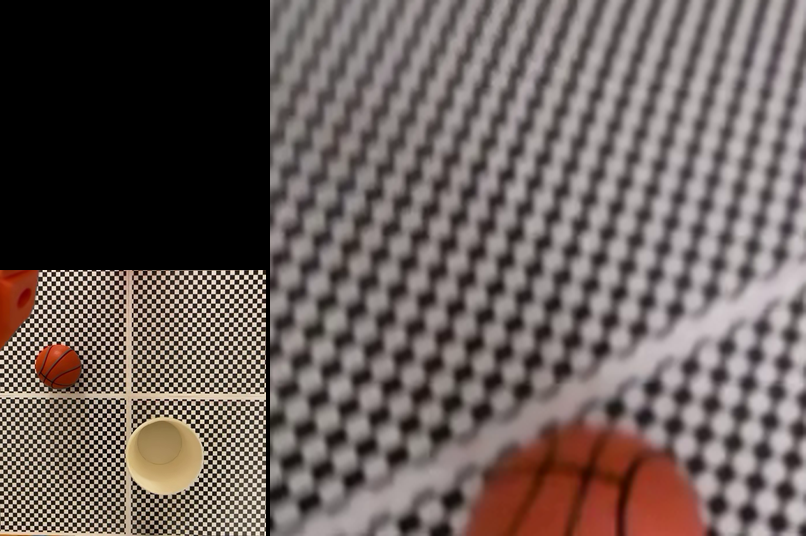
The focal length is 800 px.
What's the distance from my viewpoint to pixel column 571, row 31? Tell me briefly. 261 mm.
Tell me the distance between the camera and the ball @ column 582, row 534. Tell me briefly. 184 mm or so.
Identify whichever of pixel column 460, row 250 and pixel column 640, row 488 lies farther from the camera. Answer in a sentence. I think pixel column 460, row 250.
quick check: pixel column 654, row 483 or pixel column 652, row 49 closer to cam? Answer in a sentence. That's pixel column 654, row 483.
Based on this photo, what's the distance between the ball @ column 582, row 534 and pixel column 282, row 474? Tell me briefly. 101 mm or so.
How far is pixel column 282, row 474 from where the picture was taken? Tell me briefly. 247 mm.
For this image, determine the depth of pixel column 514, row 95. Answer in a sentence. The camera is 259 mm from pixel column 514, row 95.
